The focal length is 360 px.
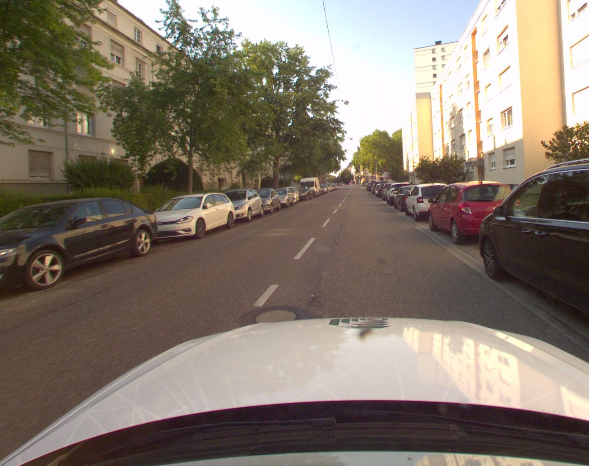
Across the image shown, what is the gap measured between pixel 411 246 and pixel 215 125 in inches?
767

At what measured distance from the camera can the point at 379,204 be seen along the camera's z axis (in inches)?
1043

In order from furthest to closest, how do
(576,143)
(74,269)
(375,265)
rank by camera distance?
(576,143) → (74,269) → (375,265)

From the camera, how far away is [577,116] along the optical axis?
1794 centimetres

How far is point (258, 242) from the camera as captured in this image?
35.1ft

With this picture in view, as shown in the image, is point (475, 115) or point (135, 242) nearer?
point (135, 242)

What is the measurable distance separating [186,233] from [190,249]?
117 centimetres

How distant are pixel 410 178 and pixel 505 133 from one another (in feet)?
156

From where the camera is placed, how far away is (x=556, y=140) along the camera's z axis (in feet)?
52.8

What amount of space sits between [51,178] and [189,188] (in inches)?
320

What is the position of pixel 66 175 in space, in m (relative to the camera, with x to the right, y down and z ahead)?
(-11.77, -3.14, 21.03)

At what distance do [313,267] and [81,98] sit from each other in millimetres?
8883

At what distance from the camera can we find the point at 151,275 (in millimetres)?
7514

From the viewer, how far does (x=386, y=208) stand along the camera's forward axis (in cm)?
2240

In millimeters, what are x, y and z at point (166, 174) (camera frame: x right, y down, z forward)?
(-8891, -4242, 27323)

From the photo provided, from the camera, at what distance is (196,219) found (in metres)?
12.0

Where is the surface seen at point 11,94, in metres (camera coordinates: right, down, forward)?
(-7.05, -3.52, 10.04)

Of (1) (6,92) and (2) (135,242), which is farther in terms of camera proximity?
(1) (6,92)

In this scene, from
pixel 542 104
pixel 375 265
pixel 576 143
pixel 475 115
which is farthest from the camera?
pixel 475 115

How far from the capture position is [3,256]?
6367 mm

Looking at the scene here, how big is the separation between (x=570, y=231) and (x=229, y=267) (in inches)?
231

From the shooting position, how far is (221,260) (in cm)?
835

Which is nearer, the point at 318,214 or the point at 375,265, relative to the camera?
the point at 375,265
